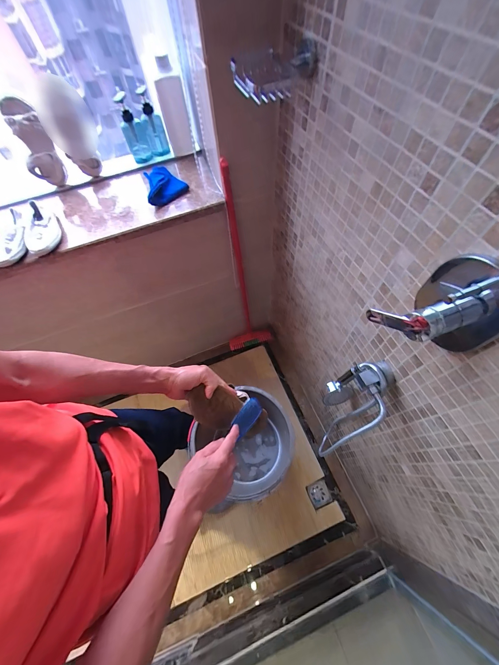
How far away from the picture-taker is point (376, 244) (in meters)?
0.452

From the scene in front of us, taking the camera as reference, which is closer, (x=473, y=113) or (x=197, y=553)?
(x=473, y=113)

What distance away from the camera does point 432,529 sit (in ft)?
2.013

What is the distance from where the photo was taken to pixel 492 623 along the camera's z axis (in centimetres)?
51.2

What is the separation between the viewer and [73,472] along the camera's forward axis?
285 millimetres

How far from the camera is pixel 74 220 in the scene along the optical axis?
28.97 inches

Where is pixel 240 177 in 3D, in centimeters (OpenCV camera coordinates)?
(-2.6, -42.9, 70.4)

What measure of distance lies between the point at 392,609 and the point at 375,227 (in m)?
1.237

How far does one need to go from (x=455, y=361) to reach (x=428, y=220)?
0.213m

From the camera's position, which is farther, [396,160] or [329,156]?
[329,156]

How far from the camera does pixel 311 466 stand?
114.6 cm

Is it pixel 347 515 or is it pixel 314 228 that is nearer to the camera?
pixel 314 228

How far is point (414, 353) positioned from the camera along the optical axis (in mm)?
469

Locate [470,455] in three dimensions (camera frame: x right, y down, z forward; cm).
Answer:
(37.3, 20.8, 42.9)

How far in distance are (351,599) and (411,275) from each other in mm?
1061

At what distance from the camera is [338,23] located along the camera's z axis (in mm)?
345

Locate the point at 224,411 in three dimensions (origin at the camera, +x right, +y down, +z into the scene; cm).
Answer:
(-5.2, 16.5, 53.3)

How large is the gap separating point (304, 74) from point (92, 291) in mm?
783

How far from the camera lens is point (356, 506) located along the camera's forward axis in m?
1.043

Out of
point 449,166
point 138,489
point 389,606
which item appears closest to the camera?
point 449,166

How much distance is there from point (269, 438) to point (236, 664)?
27.79 inches

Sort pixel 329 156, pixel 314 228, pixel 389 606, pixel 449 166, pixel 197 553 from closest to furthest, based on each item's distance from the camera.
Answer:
1. pixel 449 166
2. pixel 329 156
3. pixel 314 228
4. pixel 389 606
5. pixel 197 553

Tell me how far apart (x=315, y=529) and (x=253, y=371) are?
29.35 inches
